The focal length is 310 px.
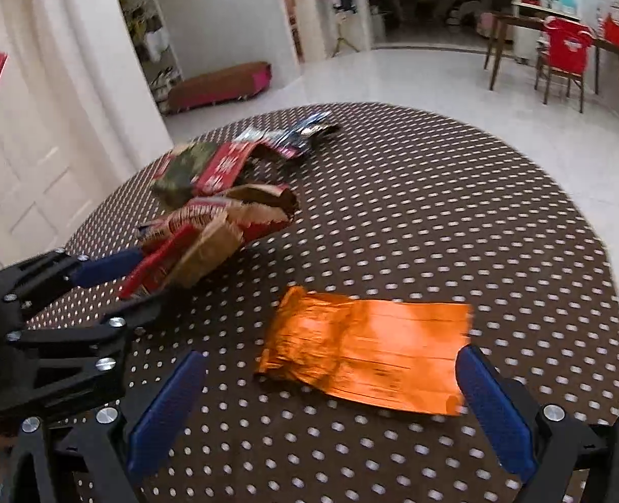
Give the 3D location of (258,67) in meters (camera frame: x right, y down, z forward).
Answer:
(-0.536, -1.854, 2.764)

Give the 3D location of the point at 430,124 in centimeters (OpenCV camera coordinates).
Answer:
(13.1, -14.1, 30.8)

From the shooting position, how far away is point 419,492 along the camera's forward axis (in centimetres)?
9.7

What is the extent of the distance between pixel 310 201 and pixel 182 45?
3898mm

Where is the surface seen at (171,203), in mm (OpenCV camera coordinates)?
(-111, -39, 234)

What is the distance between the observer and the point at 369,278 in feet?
0.599

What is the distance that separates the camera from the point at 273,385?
5.86 inches

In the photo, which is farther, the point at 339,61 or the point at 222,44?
the point at 339,61

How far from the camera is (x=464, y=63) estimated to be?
286.5 cm

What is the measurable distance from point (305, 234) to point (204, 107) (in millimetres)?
3565

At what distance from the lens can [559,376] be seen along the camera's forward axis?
0.110m

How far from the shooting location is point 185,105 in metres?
3.201

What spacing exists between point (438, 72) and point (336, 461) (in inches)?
135.10

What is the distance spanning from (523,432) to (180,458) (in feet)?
0.505

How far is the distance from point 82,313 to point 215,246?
0.174 metres

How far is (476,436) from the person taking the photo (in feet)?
0.349

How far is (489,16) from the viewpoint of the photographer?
3113mm

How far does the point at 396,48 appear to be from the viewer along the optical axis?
12.230 feet

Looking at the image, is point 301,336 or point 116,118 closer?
point 301,336

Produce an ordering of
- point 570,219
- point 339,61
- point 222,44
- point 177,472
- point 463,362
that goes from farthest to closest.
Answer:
1. point 339,61
2. point 222,44
3. point 570,219
4. point 177,472
5. point 463,362

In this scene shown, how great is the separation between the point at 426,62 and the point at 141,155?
10.377ft

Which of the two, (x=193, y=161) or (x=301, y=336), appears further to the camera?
(x=193, y=161)

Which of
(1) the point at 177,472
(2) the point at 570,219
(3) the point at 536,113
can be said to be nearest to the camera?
(1) the point at 177,472
